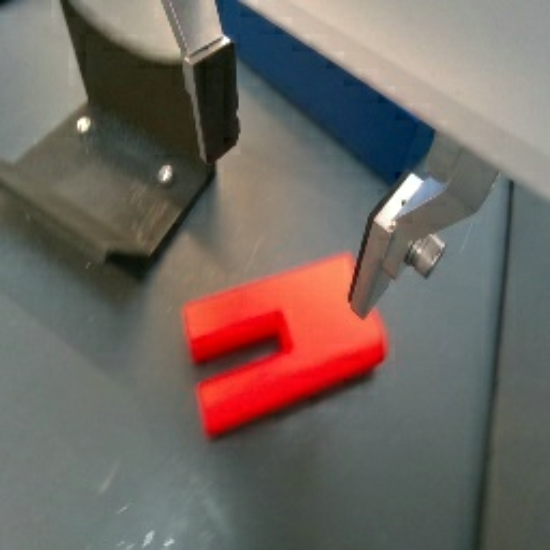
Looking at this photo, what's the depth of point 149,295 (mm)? 202
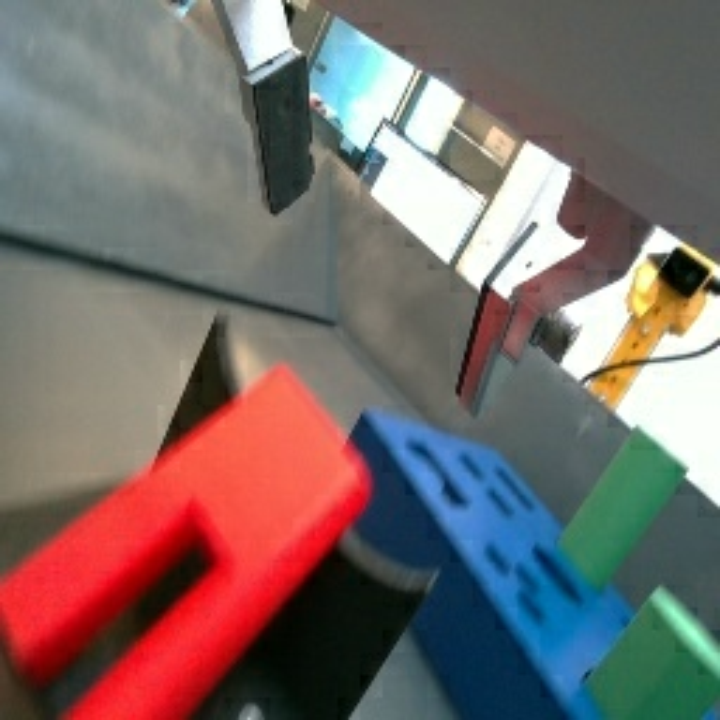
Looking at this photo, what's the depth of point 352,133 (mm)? 4047
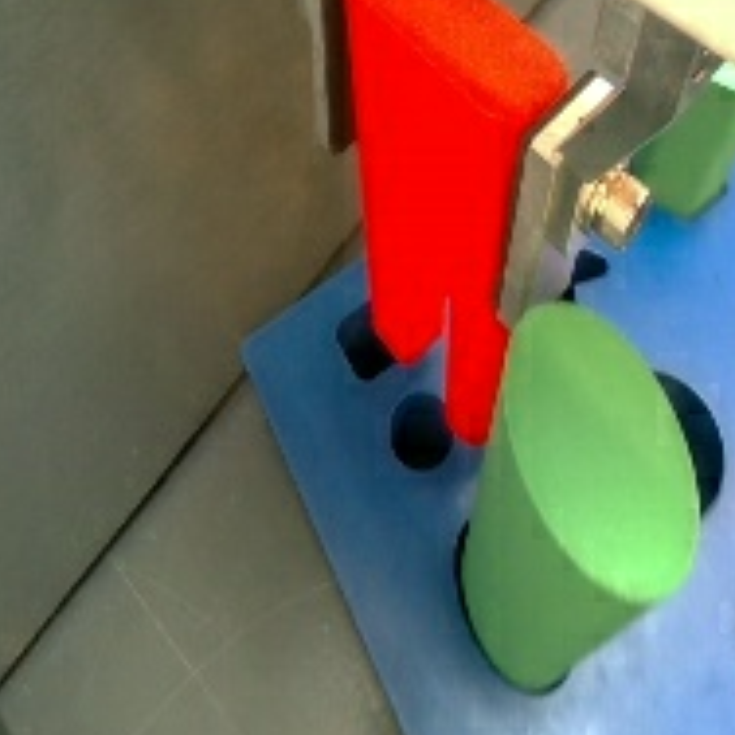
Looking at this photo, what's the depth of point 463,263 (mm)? 139
